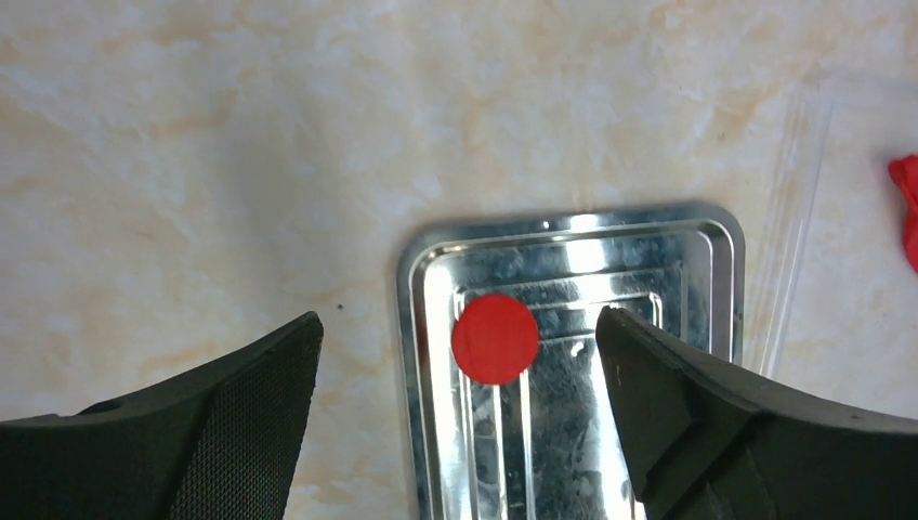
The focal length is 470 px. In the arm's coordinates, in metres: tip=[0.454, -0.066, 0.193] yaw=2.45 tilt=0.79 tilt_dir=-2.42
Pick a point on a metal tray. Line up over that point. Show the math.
Metal tray: at (514, 443)
Going straight down, the gripper lands at: (427, 266)
Error right in the picture ≈ 0.065 m
Error up in the picture ≈ -0.135 m
Picture right, in the arm's axes = (cos(yaw), sin(yaw)) = (cos(2.45), sin(2.45)) = (-0.770, 0.638)
Picture up, in the arm's axes = (-sin(yaw), cos(yaw)) = (-0.638, -0.770)
Move = error right × picture right + error up × picture up = 0.065 × (-0.770, 0.638) + (-0.135) × (-0.638, -0.770) = (0.036, 0.145) m
New position = tip + move = (0.454, -0.066) + (0.036, 0.145) = (0.490, 0.079) m
Distance to move = √(0.036² + 0.145²) = 0.149 m
Lined up to begin with (within 0.02 m)? 0.149 ≥ 0.02, so no
